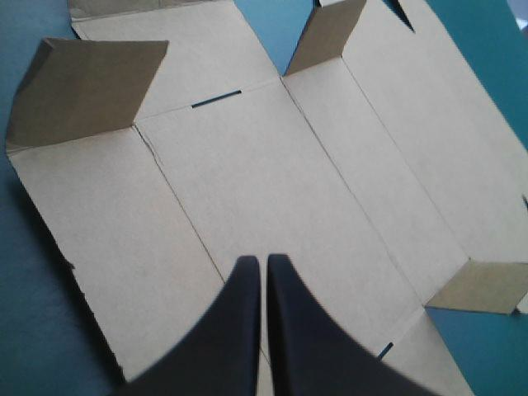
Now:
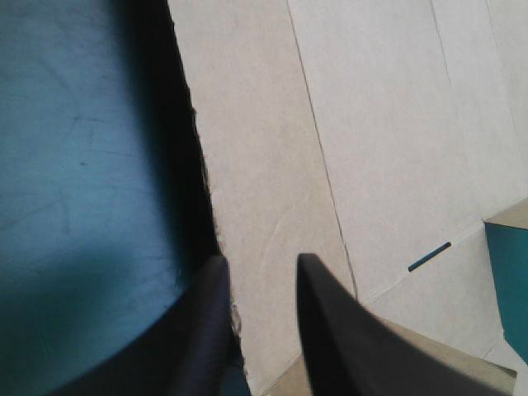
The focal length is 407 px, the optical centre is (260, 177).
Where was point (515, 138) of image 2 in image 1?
[438, 211]
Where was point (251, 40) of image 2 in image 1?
[163, 267]
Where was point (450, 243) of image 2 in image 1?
[392, 340]
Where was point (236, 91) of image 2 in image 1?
[158, 315]
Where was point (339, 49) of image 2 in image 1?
[242, 228]
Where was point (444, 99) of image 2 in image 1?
[352, 216]
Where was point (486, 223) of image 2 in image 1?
[426, 304]
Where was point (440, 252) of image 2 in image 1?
[385, 353]
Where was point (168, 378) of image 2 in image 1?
on the gripper
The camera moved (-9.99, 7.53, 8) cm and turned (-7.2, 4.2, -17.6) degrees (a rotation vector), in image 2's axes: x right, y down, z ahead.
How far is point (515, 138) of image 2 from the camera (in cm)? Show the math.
Match in image 1: (438, 211)
Lens distortion: small
Corrected for the turn = (438, 211) rotated by (7.2, -4.2, 17.6) degrees = (392, 206)
Shift in x = 392 - 515 = -123 px
Pixels from centre = 392 - 260 = 132 px
Depth = (focal length * move right - pixels from centre * move ahead) / shift = (407 * (-9.99) - 132 * 8) / (-123) = (-4065.93 - 1056) / (-123) = -5121.93 / (-123) = 41.6 cm
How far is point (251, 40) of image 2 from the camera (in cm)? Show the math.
Match in image 1: (163, 267)
Lens distortion: small
Corrected for the turn = (163, 267) rotated by (7.2, -4.2, 17.6) degrees = (118, 179)
Shift in y = 179 - 40 = 139 px
Pixels from centre = 179 - 177 = 2 px
Depth = (focal length * move down - pixels from centre * move ahead) / shift = (407 * 7.53 - 2 * 8) / 139 = (3064.71 - 16) / 139 = 3048.71 / 139 = 21.9 cm
